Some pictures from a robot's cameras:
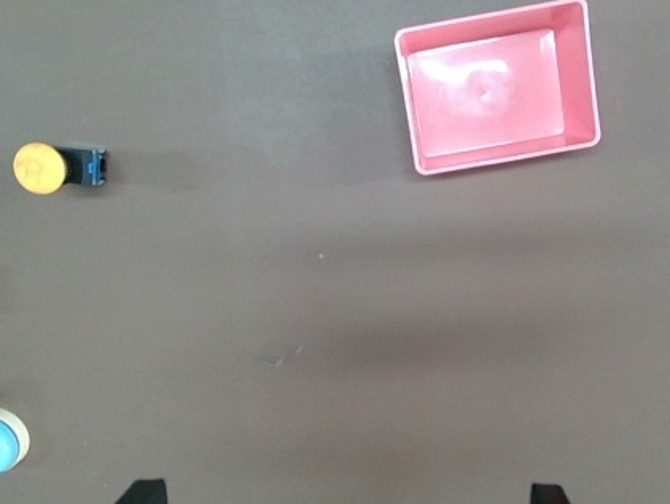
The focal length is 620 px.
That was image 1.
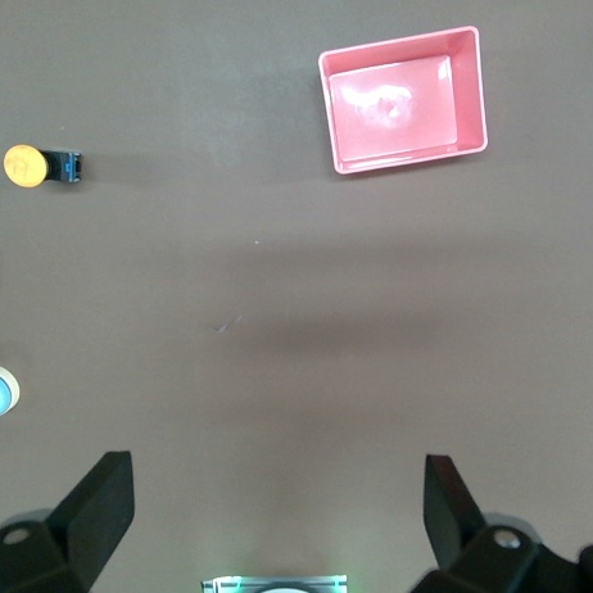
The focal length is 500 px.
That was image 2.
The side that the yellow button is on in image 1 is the left.
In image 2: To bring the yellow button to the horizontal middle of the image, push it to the right.
